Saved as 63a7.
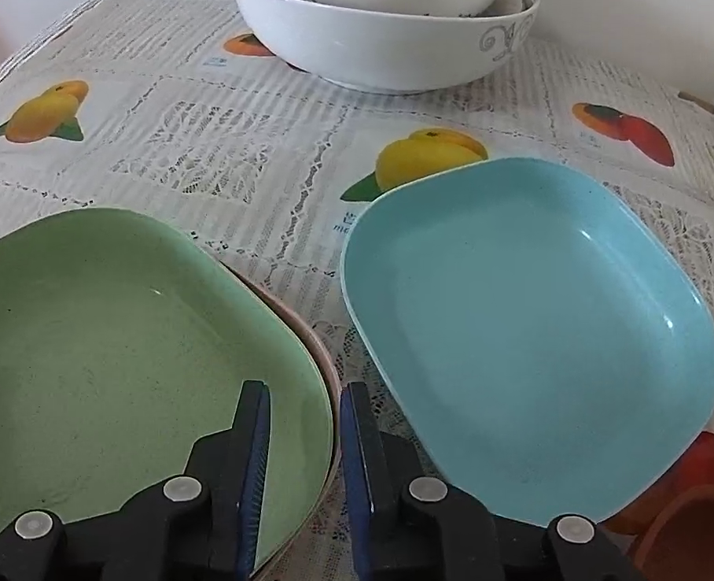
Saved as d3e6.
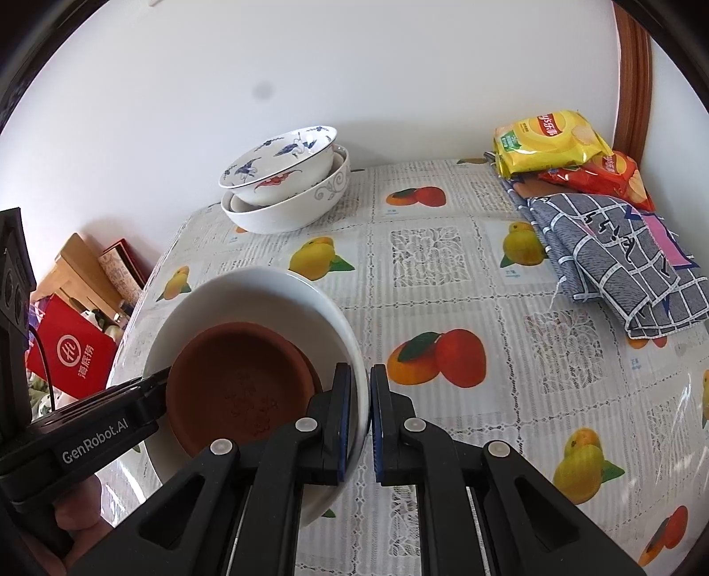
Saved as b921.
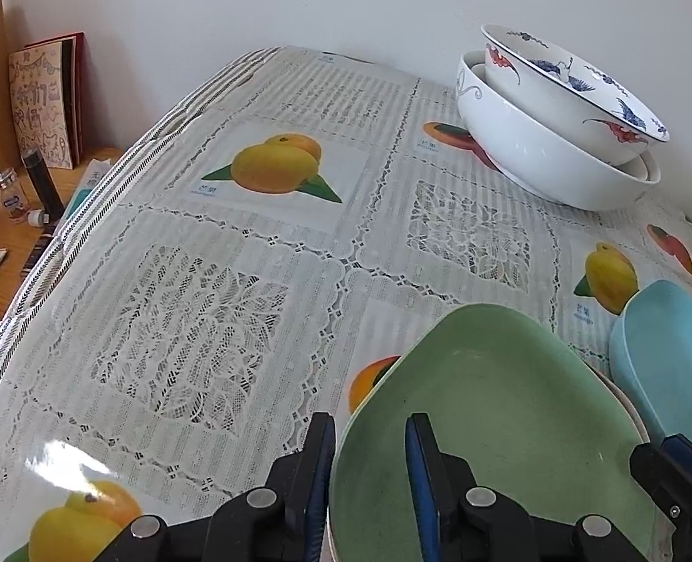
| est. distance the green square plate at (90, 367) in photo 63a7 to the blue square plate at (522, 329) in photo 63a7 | 16.1 cm |
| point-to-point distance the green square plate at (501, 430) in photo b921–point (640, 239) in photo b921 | 27.6 cm |
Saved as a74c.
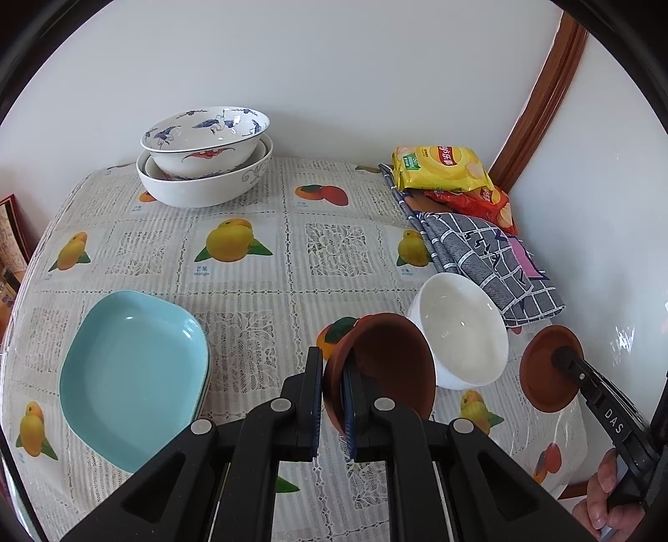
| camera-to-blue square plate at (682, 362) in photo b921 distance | 20.0 cm |
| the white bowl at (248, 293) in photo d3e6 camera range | 13.3 cm |
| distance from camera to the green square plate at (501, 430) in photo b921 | 13.6 cm |
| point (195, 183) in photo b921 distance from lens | 22.0 cm |
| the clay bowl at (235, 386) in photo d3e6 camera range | 11.8 cm |
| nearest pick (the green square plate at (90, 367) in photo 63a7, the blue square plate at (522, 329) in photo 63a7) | the green square plate |
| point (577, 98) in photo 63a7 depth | 30.0 cm |
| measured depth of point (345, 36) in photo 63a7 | 21.4 cm |
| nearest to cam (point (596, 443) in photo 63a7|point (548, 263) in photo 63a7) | point (596, 443) in photo 63a7 |
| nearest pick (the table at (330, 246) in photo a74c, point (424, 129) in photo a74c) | the table at (330, 246) in photo a74c |
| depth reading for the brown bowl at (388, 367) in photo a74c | 13.2 cm |
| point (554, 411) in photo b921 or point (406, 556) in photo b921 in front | point (406, 556) in photo b921 |
